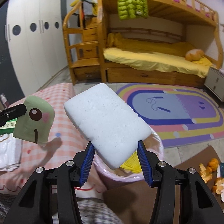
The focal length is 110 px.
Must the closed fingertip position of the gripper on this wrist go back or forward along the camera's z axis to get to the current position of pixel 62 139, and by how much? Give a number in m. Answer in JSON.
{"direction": "forward", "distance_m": 0.110}

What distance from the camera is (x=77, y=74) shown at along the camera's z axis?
1.432m

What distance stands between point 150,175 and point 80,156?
2.38 inches

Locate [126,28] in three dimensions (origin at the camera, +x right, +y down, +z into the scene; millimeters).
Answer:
(322, -1948, 1905)

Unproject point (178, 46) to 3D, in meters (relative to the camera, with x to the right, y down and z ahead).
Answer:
(1.503, -1.529, 1.741)

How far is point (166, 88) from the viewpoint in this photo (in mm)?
1230

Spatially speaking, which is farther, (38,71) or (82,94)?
(38,71)

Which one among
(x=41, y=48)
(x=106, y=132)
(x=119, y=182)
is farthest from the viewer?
(x=41, y=48)

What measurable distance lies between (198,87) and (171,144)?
1262mm

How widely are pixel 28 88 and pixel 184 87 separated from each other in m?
2.253

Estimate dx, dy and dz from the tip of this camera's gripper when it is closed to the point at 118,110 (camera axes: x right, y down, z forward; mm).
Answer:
(2, -44, 3)

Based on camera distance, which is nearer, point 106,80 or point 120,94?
point 120,94

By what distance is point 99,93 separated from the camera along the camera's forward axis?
0.141 metres

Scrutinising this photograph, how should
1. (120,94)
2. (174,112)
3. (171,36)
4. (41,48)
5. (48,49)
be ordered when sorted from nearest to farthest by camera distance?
(174,112), (120,94), (41,48), (48,49), (171,36)

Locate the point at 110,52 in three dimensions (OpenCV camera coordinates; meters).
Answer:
(-0.017, -0.734, 1.175)

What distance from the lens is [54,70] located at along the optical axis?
5.847ft

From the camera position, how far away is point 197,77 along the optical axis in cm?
112.1

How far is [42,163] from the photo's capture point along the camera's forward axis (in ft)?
0.577

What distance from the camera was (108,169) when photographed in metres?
0.312

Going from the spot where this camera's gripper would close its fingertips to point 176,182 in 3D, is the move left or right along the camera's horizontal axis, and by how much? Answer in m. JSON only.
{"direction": "right", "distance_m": 0.043}

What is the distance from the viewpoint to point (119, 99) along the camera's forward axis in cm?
14.0

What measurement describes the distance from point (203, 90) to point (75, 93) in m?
1.876

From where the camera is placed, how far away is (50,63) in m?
1.607

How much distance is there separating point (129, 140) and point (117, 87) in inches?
47.65

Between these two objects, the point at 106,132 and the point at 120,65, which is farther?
the point at 120,65

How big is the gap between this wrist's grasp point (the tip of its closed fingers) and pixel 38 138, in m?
0.146
